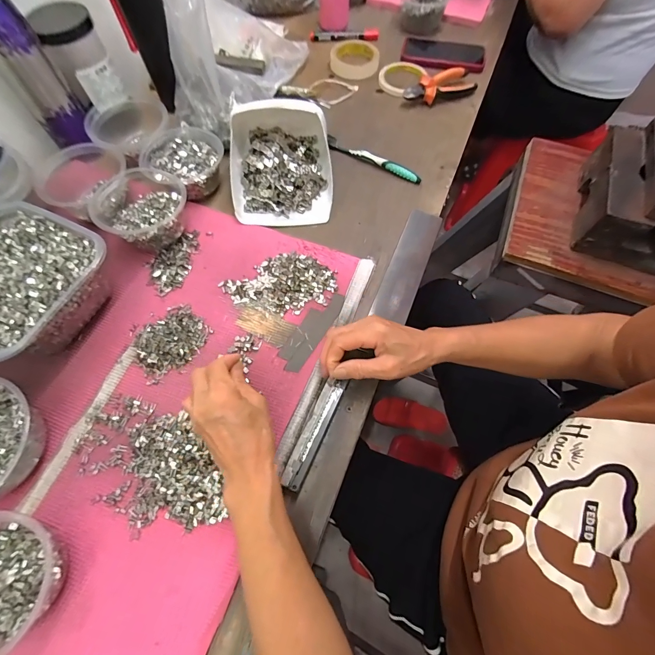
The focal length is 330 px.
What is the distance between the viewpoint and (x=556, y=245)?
0.53 metres

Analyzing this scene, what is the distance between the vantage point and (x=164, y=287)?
441 millimetres

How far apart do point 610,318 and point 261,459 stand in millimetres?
409

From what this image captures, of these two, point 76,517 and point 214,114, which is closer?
point 76,517

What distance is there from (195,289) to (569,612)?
470 millimetres

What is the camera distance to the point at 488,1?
2.500ft

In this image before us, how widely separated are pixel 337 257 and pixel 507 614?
0.40 metres

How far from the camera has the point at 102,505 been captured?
337 millimetres

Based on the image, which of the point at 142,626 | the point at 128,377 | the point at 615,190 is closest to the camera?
the point at 142,626

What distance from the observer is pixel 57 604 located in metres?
0.30

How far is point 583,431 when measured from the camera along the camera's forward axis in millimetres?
294

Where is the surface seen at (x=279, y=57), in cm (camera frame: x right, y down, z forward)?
(-9.5, -53.0, 64.3)

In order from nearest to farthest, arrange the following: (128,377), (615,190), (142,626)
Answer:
(142,626), (128,377), (615,190)

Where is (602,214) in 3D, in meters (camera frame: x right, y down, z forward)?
(0.391, -0.161, 0.465)

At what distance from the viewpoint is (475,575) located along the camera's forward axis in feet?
1.01

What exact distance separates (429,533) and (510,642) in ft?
0.89

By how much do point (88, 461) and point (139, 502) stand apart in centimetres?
7.5

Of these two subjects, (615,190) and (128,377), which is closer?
(128,377)

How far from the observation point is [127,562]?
1.046 ft

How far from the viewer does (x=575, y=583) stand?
0.23m

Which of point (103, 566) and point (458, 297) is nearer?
point (103, 566)

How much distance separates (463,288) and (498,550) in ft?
1.48

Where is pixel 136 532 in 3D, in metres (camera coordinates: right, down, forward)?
(-0.189, 0.203, 0.326)
